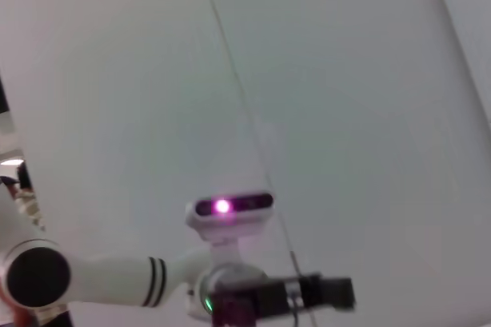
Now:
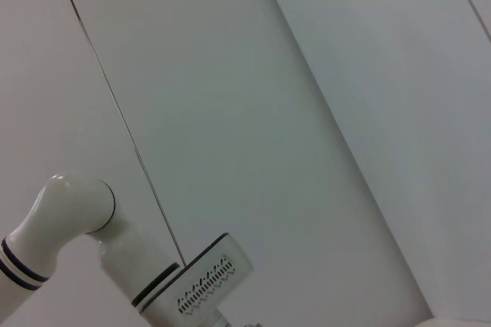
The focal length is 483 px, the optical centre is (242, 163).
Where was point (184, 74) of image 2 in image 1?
[294, 10]
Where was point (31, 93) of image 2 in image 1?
[139, 25]
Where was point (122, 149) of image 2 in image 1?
[224, 89]
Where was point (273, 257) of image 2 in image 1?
[373, 217]
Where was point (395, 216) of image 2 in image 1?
out of view
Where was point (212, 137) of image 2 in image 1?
[318, 82]
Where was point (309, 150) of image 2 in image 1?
[429, 103]
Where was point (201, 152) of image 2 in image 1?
[305, 97]
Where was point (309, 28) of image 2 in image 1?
out of view
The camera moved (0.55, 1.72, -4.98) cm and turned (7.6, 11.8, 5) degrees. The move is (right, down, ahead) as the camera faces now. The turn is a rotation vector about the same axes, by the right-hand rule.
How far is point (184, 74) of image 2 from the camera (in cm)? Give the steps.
Same point in image 1: (294, 10)
Lens distortion: small
With the camera's turn undone = (294, 10) rotated by (-7.6, -11.8, -5) degrees = (184, 78)
Parallax in y = 78 - 74 = 4 px, too small to triangulate
Depth by eye ≈ 96.3 cm
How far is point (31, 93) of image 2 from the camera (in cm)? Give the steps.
Same point in image 1: (139, 25)
Lens distortion: small
With the camera's turn undone = (139, 25) rotated by (-7.6, -11.8, -5) degrees = (24, 99)
Parallax in x = 24 - 31 = -7 px, too small to triangulate
Depth by eye ≈ 89.8 cm
